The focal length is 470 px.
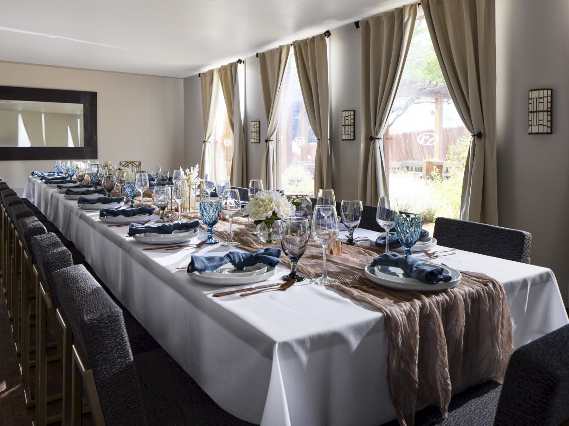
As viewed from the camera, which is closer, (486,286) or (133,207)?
(486,286)

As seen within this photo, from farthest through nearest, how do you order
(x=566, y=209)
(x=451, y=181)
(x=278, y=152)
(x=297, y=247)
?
(x=278, y=152) → (x=451, y=181) → (x=566, y=209) → (x=297, y=247)

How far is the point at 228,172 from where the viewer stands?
895cm

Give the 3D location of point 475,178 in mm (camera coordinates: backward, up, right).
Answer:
(-4195, 314, 1720)

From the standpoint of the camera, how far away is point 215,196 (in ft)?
10.6

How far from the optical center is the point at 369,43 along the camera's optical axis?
5.45 metres

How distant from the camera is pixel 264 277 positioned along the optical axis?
139 centimetres

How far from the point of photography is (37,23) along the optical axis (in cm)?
580

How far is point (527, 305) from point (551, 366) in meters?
0.99

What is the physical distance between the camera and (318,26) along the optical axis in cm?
584

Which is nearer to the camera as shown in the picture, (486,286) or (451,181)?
(486,286)

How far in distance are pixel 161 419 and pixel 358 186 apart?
15.0 feet

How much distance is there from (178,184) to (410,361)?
5.30 feet

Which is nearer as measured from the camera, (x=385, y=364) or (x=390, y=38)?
(x=385, y=364)

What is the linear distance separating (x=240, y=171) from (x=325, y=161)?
7.83ft

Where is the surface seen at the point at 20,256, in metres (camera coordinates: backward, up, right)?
(-2.67, -0.25, -1.52)

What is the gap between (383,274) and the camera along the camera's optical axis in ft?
4.61

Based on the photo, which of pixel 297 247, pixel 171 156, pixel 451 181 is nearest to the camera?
pixel 297 247

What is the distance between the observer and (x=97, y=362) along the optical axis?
972 mm

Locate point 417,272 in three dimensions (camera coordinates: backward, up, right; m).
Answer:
(-1.32, -0.17, 0.38)

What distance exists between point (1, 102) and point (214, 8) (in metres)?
5.48

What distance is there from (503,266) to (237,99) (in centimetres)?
699

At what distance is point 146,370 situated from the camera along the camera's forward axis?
1.50 meters
